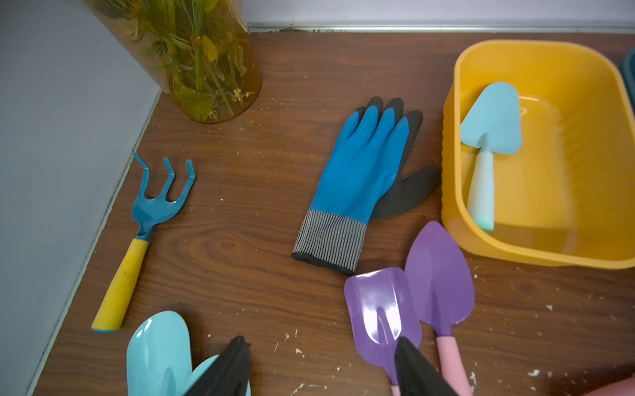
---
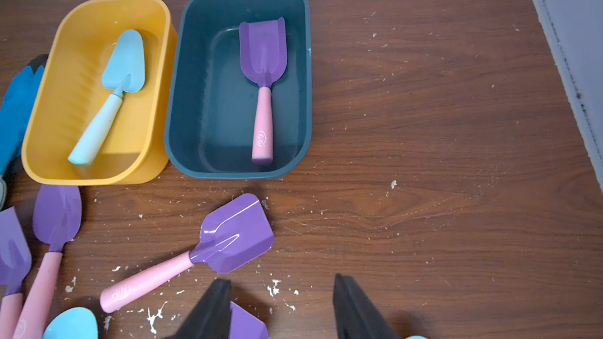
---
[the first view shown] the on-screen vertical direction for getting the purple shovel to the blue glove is up
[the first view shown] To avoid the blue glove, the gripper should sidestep left.
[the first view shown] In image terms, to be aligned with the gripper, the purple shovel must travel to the left.
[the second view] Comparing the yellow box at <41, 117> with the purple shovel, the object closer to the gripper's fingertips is the purple shovel.
